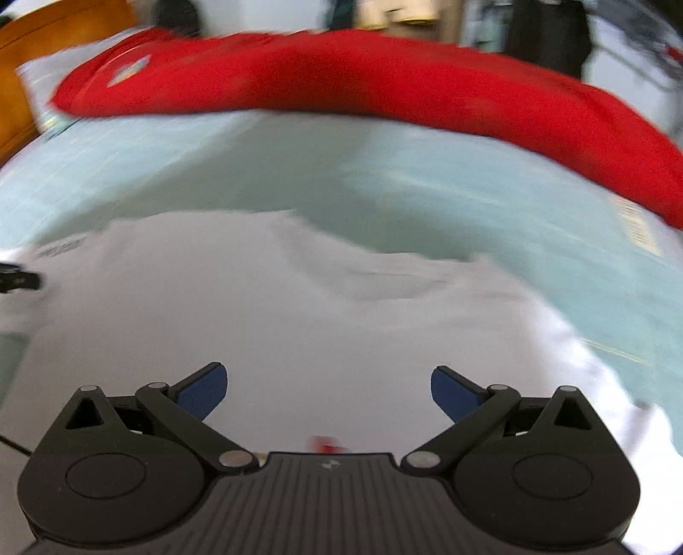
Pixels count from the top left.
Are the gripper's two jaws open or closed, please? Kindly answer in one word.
Open

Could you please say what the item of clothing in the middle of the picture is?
A white T-shirt

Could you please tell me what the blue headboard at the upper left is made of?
The headboard is brown, apparently wood.

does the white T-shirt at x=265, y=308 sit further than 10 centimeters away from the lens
Yes

